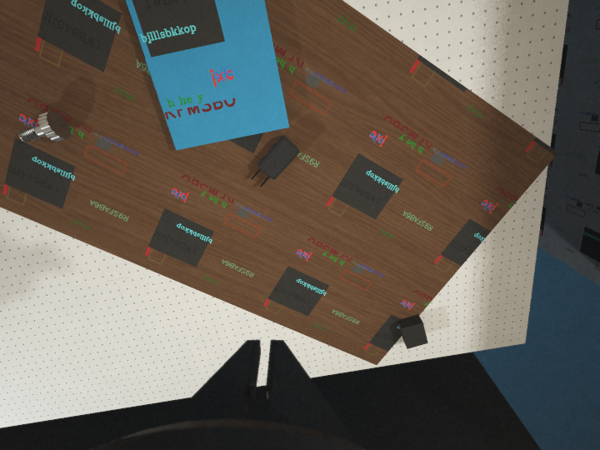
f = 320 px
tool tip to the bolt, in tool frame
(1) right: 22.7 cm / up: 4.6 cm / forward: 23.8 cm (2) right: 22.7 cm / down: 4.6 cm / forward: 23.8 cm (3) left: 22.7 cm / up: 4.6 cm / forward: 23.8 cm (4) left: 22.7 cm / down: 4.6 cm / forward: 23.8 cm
(3) left: 22.7 cm / up: 4.6 cm / forward: 23.8 cm
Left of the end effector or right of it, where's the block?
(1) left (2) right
(2) right
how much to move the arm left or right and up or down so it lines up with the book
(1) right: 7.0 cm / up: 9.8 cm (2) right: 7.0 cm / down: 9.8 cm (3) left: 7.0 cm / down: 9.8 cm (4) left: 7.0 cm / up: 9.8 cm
(4) left: 7.0 cm / up: 9.8 cm
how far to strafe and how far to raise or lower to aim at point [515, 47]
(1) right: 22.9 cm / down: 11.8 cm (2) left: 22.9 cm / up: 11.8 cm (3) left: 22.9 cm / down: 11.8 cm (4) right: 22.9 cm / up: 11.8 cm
(4) right: 22.9 cm / up: 11.8 cm
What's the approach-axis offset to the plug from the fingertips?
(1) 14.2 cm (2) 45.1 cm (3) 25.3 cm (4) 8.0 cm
(3) 25.3 cm
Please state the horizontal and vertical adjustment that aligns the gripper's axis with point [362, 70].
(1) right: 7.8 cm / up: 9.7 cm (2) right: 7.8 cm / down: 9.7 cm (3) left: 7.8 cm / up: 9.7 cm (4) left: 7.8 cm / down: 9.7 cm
(1) right: 7.8 cm / up: 9.7 cm
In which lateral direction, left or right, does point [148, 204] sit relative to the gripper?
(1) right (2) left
(2) left
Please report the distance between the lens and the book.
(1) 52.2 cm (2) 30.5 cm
(2) 30.5 cm
